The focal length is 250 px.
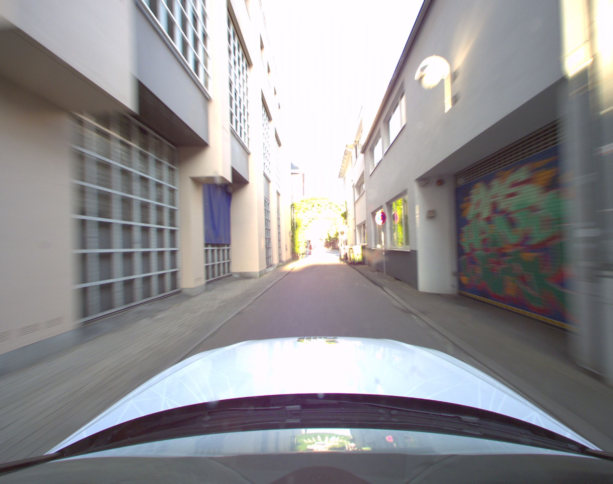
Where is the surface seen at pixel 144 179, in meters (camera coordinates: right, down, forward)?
(-4.04, -1.56, 6.34)

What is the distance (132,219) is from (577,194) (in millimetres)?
7911

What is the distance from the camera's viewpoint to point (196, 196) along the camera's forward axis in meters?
8.07

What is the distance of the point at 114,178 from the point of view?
5.36 meters

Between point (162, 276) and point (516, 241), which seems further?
point (162, 276)

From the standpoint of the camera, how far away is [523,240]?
4.52 m

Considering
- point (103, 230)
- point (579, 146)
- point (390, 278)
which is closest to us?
point (579, 146)

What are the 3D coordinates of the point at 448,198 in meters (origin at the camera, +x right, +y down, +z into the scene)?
(4.05, -1.23, 6.88)

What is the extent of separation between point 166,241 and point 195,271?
132cm

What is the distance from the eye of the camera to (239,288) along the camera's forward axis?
874 cm

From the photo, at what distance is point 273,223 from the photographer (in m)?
17.3

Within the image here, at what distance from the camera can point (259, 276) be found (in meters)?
12.0

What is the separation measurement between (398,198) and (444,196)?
101 inches

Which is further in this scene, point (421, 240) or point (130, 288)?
point (421, 240)

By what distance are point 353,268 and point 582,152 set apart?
532 inches

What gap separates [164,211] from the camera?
7.01 m

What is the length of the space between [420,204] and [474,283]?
8.61 feet

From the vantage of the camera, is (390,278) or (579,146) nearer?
(579,146)

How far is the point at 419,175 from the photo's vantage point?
7.11 meters

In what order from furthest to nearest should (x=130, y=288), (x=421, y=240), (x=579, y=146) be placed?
(x=421, y=240)
(x=130, y=288)
(x=579, y=146)

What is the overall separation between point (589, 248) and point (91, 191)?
750 cm

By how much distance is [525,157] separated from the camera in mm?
4399

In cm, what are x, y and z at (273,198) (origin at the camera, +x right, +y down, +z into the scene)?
(-226, -295, 1728)
